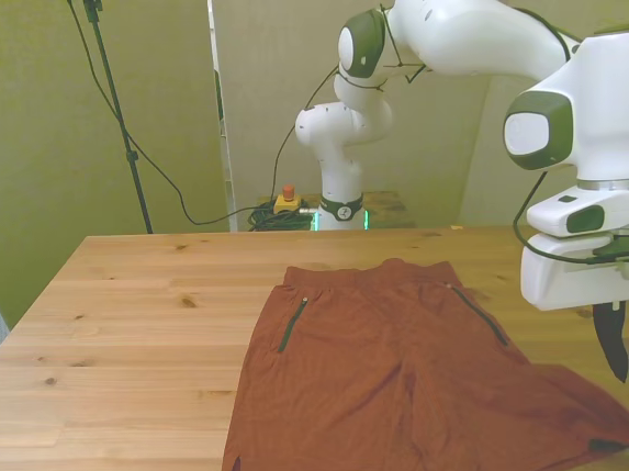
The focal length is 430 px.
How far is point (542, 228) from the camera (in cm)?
42.4
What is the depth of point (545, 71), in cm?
56.3
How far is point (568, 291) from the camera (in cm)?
43.1
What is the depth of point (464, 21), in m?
0.562
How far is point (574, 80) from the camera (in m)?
0.411
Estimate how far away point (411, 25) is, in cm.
62.0
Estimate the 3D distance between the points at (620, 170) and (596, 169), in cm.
2.0
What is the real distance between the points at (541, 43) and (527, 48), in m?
0.017
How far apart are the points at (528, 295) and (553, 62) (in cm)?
31.8
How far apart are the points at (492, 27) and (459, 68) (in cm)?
6.1
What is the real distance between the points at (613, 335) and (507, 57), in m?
0.378
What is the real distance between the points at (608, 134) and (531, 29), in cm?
25.3
